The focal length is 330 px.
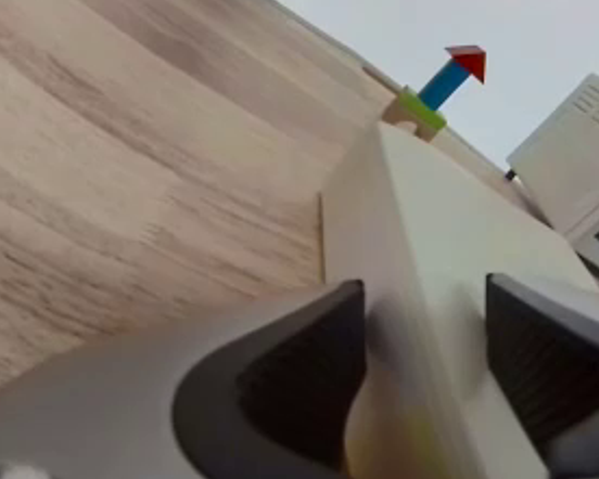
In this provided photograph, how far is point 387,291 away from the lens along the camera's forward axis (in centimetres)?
11.4

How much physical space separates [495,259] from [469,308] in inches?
1.30

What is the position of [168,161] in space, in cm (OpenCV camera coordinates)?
(-6.0, -3.2, 15.1)

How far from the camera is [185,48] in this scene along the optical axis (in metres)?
0.203

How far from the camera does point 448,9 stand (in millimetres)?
614

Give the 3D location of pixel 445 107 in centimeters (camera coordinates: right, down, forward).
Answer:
(41.2, -37.2, 82.3)

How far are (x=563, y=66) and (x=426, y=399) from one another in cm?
108.5

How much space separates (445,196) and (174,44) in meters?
0.197

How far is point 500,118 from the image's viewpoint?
2.714 feet

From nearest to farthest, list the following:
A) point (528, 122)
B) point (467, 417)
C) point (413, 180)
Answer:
point (467, 417)
point (413, 180)
point (528, 122)

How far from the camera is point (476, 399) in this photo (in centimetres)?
8.5

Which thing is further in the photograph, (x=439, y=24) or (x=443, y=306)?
(x=439, y=24)

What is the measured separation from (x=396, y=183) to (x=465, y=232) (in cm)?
3.6

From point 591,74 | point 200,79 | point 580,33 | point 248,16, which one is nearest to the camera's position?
point 200,79

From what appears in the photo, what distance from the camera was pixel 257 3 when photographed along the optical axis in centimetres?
33.6

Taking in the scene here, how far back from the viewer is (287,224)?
171 millimetres

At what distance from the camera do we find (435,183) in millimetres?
133

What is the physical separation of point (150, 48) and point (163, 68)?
1.8cm

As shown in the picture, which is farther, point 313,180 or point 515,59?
point 515,59

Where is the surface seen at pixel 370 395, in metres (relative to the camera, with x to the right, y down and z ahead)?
(0.020, 0.053, 0.111)

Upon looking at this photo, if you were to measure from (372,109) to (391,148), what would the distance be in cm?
23.8

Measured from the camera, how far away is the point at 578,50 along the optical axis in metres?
0.618

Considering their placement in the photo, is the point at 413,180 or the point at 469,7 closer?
the point at 413,180
